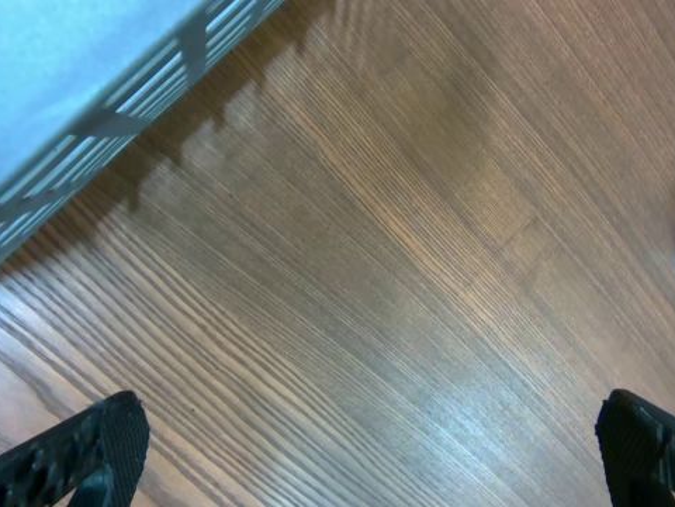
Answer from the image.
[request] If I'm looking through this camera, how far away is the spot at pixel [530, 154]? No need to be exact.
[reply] 0.35 meters
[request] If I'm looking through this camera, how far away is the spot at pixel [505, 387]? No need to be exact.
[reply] 0.38 meters
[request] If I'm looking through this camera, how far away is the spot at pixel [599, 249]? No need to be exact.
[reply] 0.38 meters
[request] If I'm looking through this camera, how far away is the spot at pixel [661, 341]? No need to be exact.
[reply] 0.41 meters
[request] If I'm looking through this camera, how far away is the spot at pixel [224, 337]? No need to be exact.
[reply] 0.33 meters
